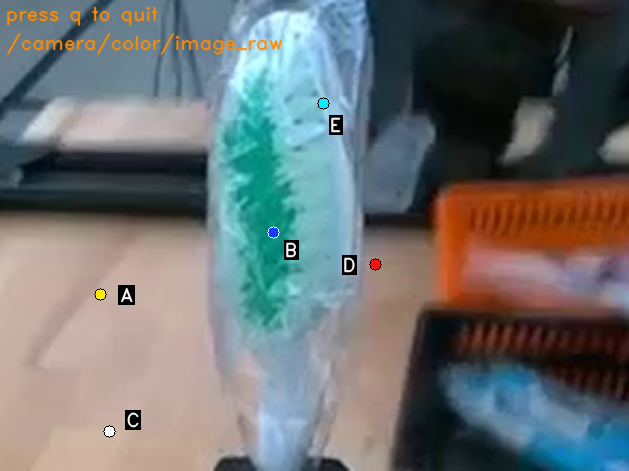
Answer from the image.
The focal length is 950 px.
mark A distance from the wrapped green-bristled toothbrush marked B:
21 inches
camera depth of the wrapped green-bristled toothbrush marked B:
4 inches
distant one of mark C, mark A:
Mark A
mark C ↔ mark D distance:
8 inches
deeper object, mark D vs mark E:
Mark D
